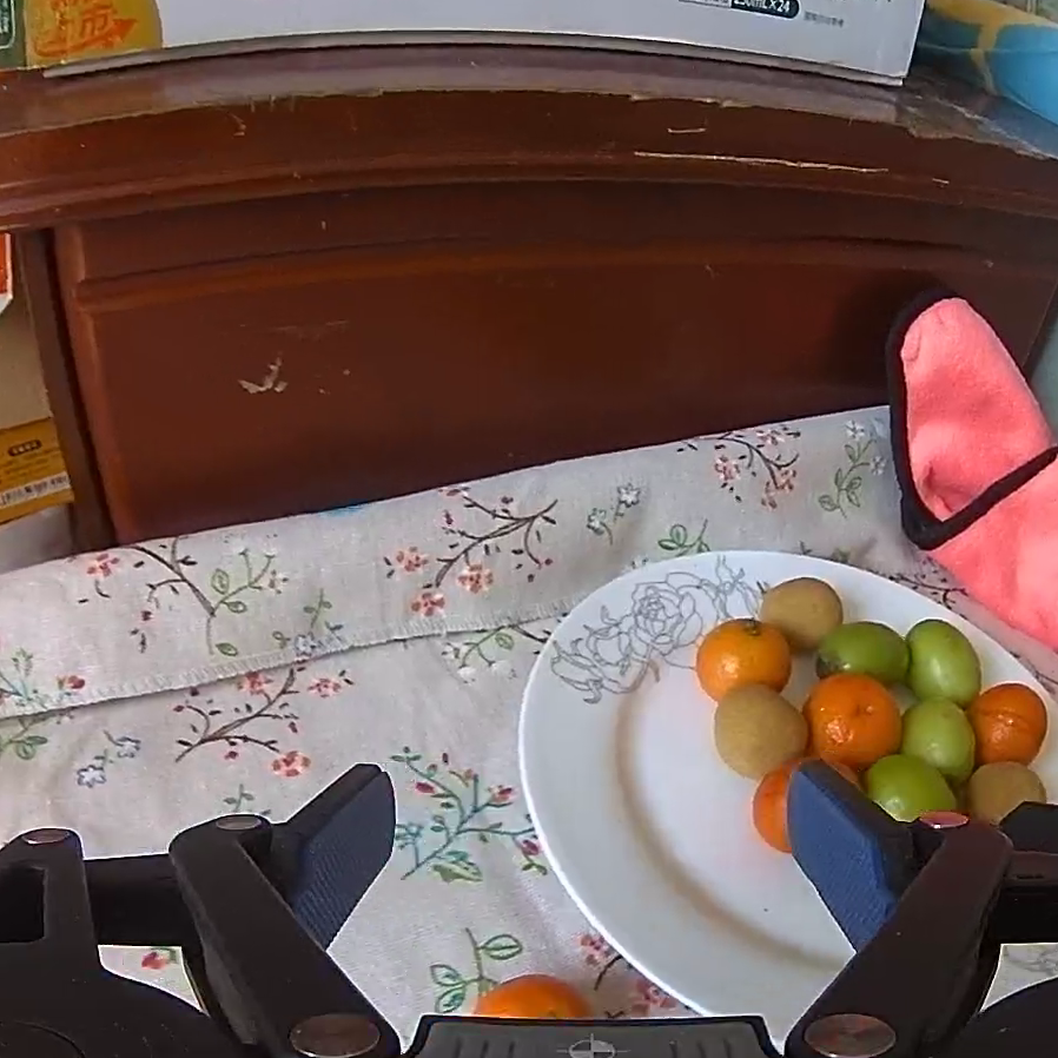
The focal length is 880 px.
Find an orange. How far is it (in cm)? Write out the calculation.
Position in the image: (741, 649)
Opposite edges: (697, 663), (789, 650)
Size in the image = sqrt((789 - 697)^2 + (663 - 650)^2) = 93 px
Physical size ≈ 3.0 cm
Distance = focal length * physical size / size in the image = 880 * 3.0 / 93 = 28.4 cm
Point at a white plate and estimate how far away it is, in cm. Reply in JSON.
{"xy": [642, 820], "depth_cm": 24.9}
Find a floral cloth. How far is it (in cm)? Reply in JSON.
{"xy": [125, 698], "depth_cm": 25.9}
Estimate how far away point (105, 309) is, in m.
0.226
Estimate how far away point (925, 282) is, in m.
0.348
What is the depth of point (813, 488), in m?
0.357
